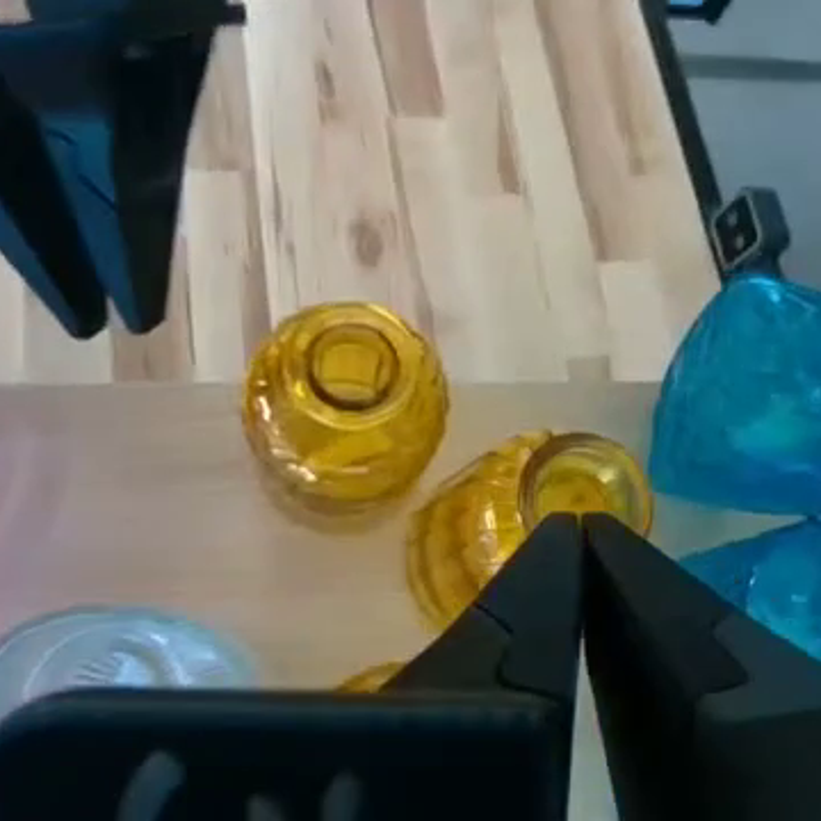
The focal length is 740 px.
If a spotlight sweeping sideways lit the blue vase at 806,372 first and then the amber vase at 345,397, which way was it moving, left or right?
Left.
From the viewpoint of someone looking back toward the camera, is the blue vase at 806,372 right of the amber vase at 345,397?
No.
